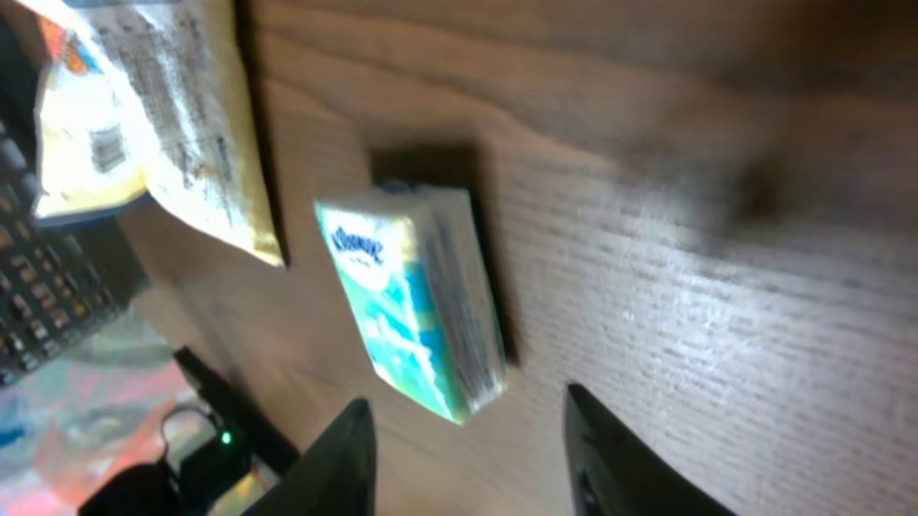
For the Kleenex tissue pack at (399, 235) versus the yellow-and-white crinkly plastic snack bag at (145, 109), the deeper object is the yellow-and-white crinkly plastic snack bag.
